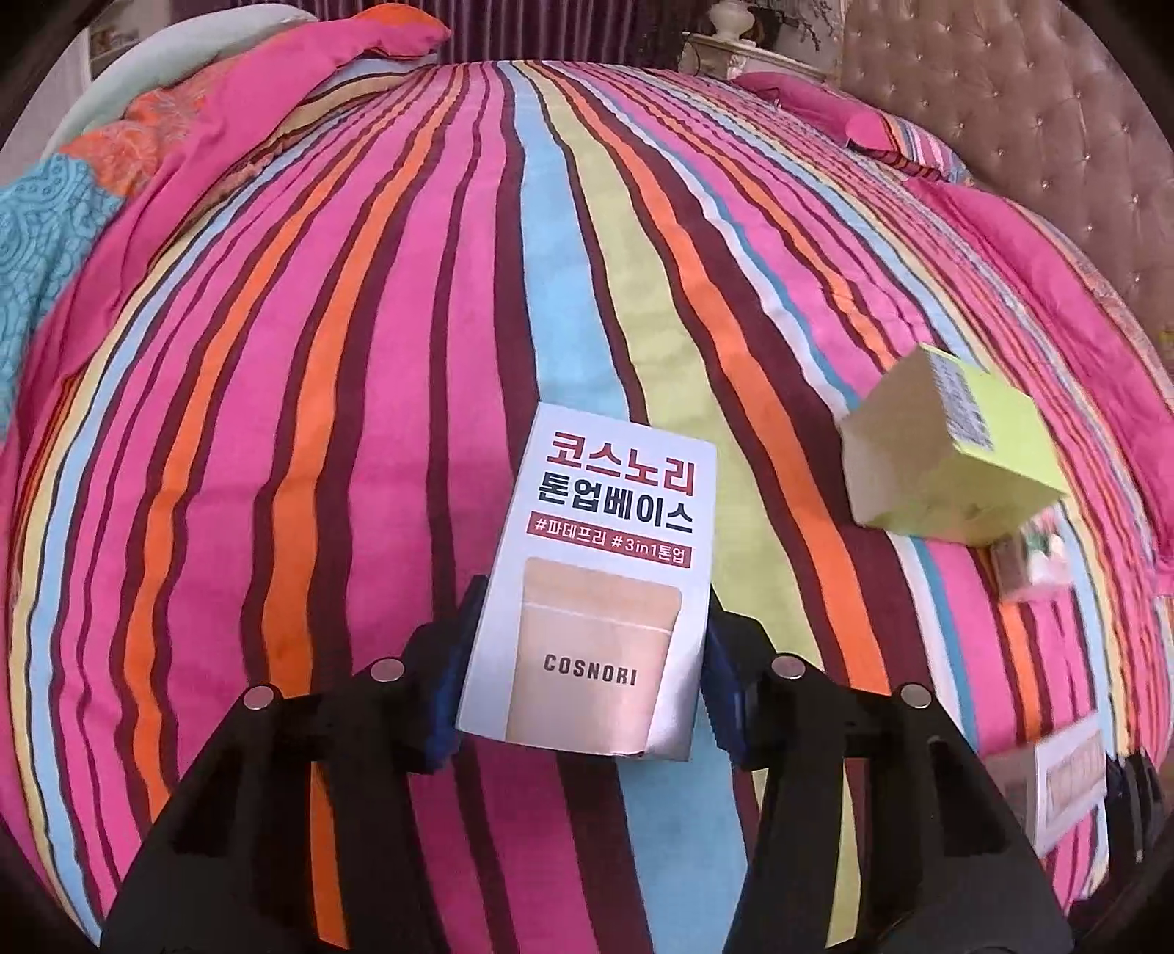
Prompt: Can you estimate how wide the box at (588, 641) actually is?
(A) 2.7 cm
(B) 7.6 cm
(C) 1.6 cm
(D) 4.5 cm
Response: D

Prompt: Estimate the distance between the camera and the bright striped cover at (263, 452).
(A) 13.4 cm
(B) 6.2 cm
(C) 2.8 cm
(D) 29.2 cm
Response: A

